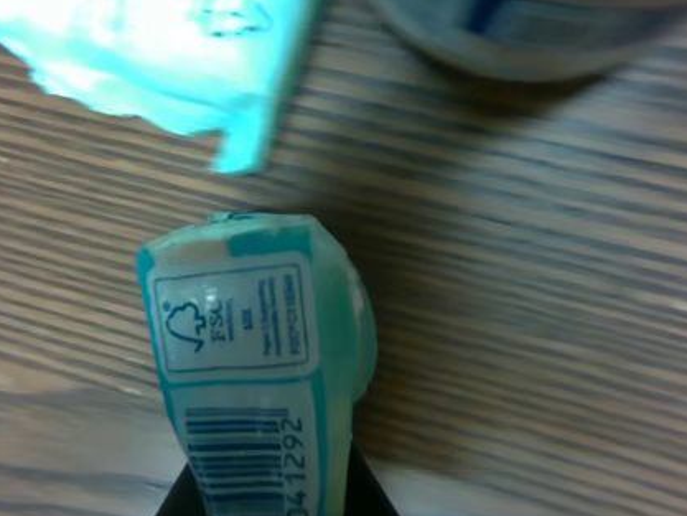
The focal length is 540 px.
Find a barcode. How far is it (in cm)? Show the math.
Pixel: (243, 439)
Edge pixels: (200, 486), (305, 480)
Size in the image = sqrt((305 - 200)^2 + (486 - 480)^2) = 105 px
True size ≈ 1.3 cm
Distance from the camera = focal length * true size / size in the image = 540 * 1.3 / 105 = 6.7 cm
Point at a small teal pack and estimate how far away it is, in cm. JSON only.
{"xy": [254, 292], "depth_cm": 6.1}
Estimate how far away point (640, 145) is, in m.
0.10
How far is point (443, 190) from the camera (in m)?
0.10
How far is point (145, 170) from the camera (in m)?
0.11
